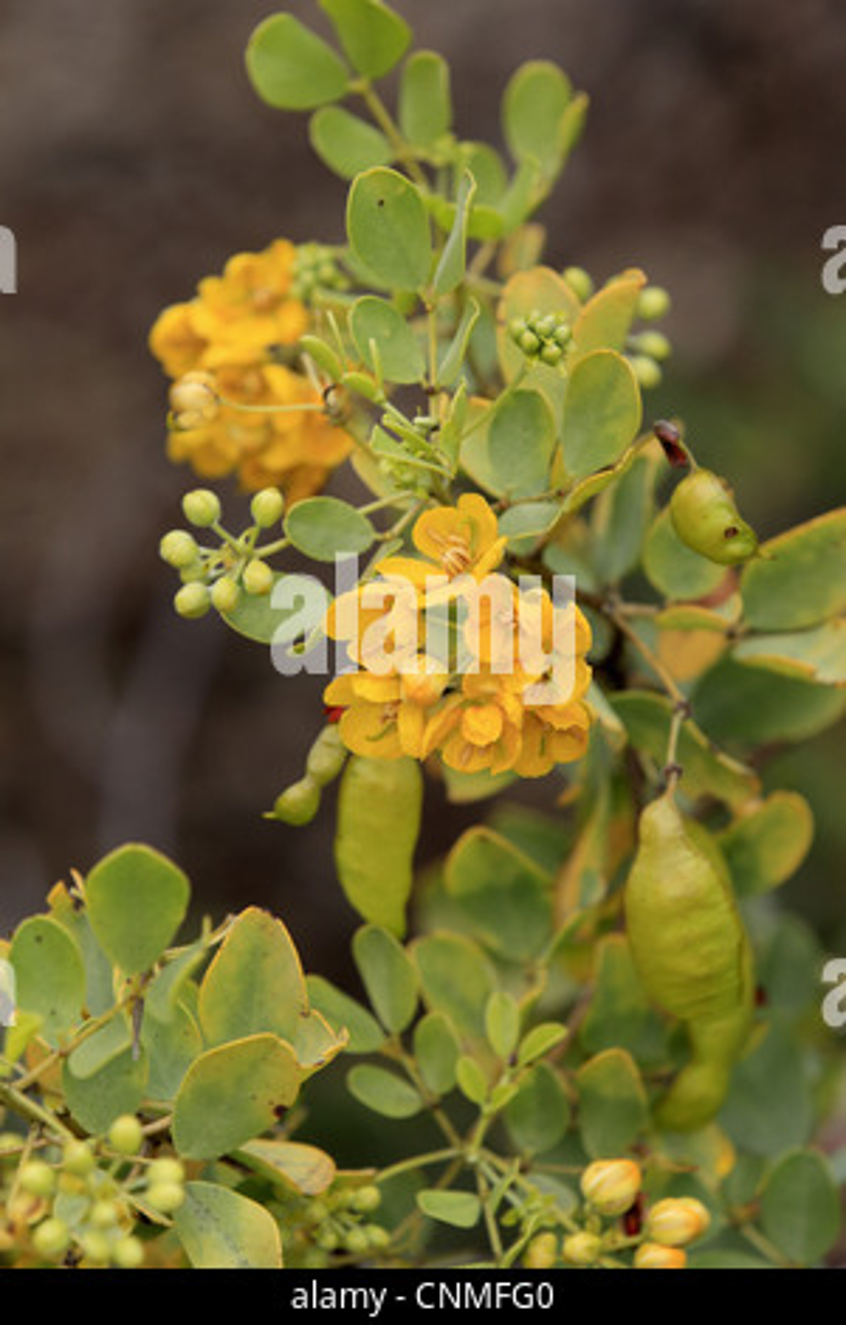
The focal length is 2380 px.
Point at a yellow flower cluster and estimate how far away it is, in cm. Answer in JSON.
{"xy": [489, 644], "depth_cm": 29.3}
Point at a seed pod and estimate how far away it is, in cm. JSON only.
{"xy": [683, 920], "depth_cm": 32.1}
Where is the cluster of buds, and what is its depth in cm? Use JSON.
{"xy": [635, 1230], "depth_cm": 33.0}
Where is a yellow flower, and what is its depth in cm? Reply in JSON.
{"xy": [452, 542], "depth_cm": 30.6}
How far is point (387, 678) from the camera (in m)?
0.296
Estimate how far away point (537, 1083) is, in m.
0.347
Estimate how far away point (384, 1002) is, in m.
0.345
